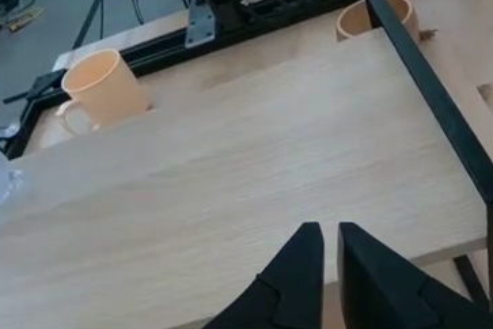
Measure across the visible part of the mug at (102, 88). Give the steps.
True size: about 10.2 cm
Edge pixels: (63, 103), (135, 76)
Apparent size = sqrt((135 - 63)^2 + (103 - 76)^2) = 77 px
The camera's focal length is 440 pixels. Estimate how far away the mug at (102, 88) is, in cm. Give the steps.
Depth = focal length * true size / apparent size = 440 * 10.2 / 77 = 58.3 cm
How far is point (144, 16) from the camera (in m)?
2.84
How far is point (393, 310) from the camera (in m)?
0.07
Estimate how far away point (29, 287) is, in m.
0.28
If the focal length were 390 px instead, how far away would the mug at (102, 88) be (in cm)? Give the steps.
Depth = focal length * true size / apparent size = 390 * 10.2 / 77 = 51.7 cm
